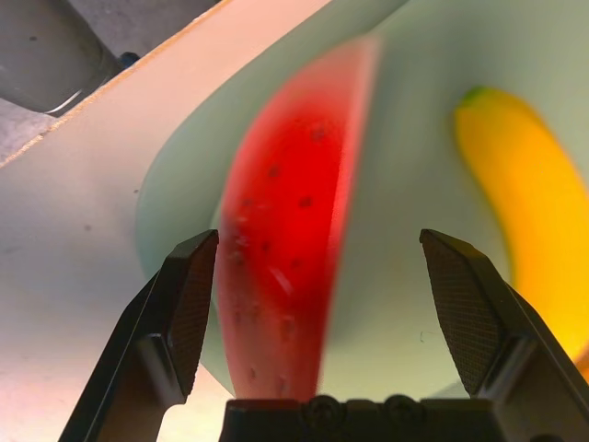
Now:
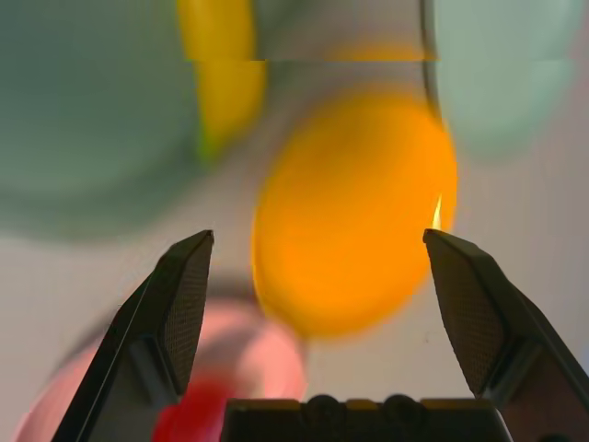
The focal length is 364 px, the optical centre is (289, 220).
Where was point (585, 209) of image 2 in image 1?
out of view
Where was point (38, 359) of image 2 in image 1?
out of view
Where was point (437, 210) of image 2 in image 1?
out of view
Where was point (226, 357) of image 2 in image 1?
out of view
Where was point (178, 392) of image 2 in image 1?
on the gripper
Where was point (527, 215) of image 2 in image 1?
out of view
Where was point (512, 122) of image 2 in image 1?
out of view
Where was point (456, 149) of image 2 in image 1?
out of view
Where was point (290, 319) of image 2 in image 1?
out of view
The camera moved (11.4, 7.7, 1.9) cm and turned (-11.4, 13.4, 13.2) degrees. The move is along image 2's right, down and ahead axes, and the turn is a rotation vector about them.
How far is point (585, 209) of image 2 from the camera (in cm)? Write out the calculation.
In image 1: out of view, so can't triangulate
Estimated depth ≈ 47.1 cm
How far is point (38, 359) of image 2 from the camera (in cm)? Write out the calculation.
In image 1: out of view, so can't triangulate
Estimated depth ≈ 21.0 cm
